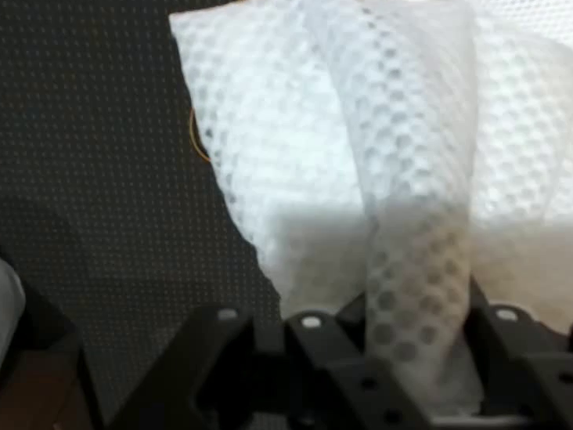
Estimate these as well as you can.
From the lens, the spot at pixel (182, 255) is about 5.6 ft away.
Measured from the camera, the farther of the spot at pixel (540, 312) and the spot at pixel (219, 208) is the spot at pixel (219, 208).
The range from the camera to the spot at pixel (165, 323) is 6.1 ft.
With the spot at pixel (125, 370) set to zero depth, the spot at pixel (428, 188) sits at -6.1 ft.
